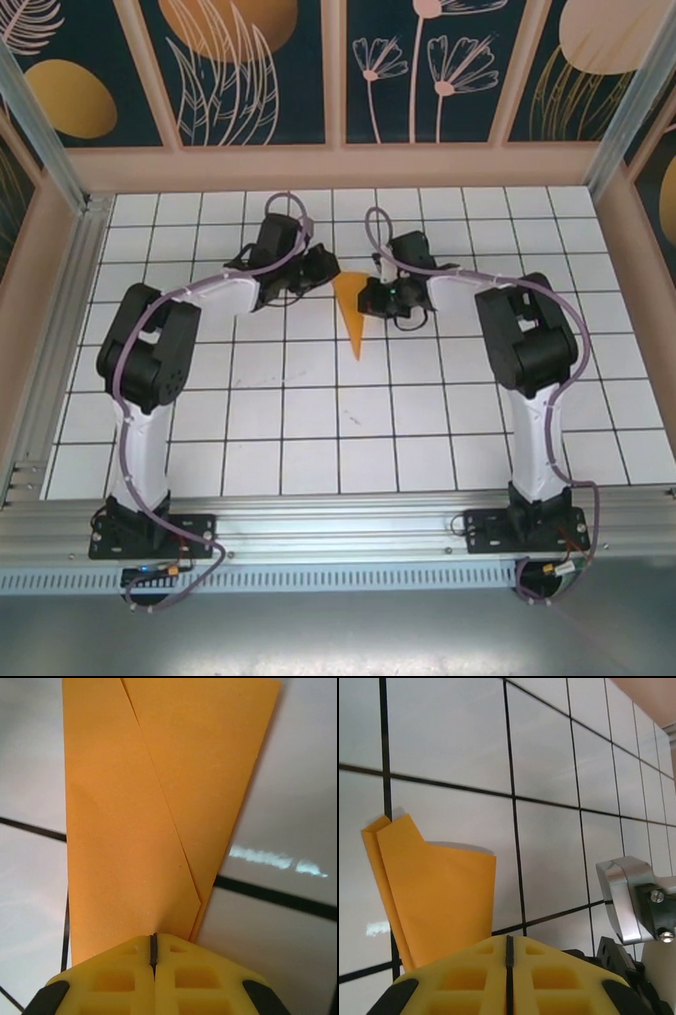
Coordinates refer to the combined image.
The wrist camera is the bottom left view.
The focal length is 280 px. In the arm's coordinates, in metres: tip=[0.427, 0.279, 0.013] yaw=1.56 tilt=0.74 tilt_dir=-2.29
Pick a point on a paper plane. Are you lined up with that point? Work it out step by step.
Paper plane: at (135, 819)
Going straight down, the gripper lands at: (160, 948)
Gap right in the picture ≈ -0.006 m
Gap up in the picture ≈ 0.044 m
Picture right, in the arm's axes = (cos(yaw), sin(yaw)) = (cos(1.56), sin(1.56)) = (0.011, 1.000)
Picture up, in the arm's axes = (-sin(yaw), cos(yaw)) = (-1.000, 0.011)
Move = gap right × picture right + gap up × picture up = -0.006 × (0.011, 1.000) + 0.044 × (-1.000, 0.011) = (-0.044, -0.006) m
Goal = tip + move = (0.427, 0.279) + (-0.044, -0.006) = (0.383, 0.273) m
Distance to move = √((-0.044)² + (-0.006)²) = 0.044 m
Lined up (within 0.02 m)? 0.044 ≥ 0.02, so no
